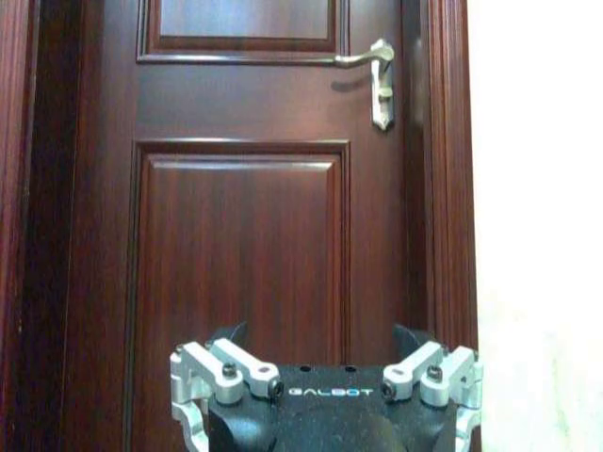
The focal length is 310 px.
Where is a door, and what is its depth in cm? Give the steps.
Pixel: (236, 234)
Edges: (73, 225), (405, 225)
Apparent span = 405 - 73 = 332 px
Real span ≈ 67.3 cm
Depth = focal length · real span / apparent span = 310 · 67.3 / 332 = 62.8 cm
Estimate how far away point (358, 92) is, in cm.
64.8
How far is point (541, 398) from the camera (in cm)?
50.3
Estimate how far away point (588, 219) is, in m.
0.53
